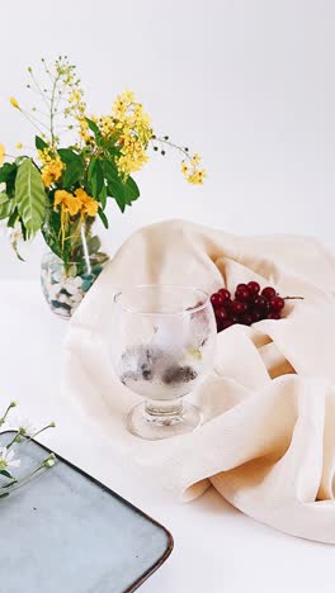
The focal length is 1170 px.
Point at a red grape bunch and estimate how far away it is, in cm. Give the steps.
Location: (246, 306)
Endpoints: (213, 308), (283, 300)
Apparent size = √((283 - 213)² + (308 - 300)²) = 70 px
Actual size ≈ 7.8 cm
Distance = focal length × actual size / apparent size = 1170 × 7.8 / 70 = 130.4 cm
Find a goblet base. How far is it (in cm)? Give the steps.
Location: (163, 420)
Endpoints: (127, 422), (201, 417)
Apparent size = √((201 - 127)² + (422 - 417)²) = 74 px
Actual size ≈ 7.0 cm
Distance = focal length × actual size / apparent size = 1170 × 7.0 / 74 = 110.7 cm
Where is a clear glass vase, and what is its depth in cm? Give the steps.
Location: (72, 273)
Endpoints: (51, 309), (95, 233)
Apparent size = √((95 - 51)² + (309 - 233)²) = 88 px
Actual size ≈ 10.1 cm
Distance = focal length × actual size / apparent size = 1170 × 10.1 / 88 = 134.3 cm
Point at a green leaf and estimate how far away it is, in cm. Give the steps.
Location: (29, 197)
Endpoints: (26, 159), (33, 236)
Apparent size = √((33 - 26)² + (236 - 159)²) = 77 px
Actual size ≈ 8.3 cm
Distance = focal length × actual size / apparent size = 1170 × 8.3 / 77 = 126.1 cm
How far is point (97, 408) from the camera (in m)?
1.131
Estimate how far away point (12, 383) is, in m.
1.225
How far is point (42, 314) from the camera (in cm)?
139.6
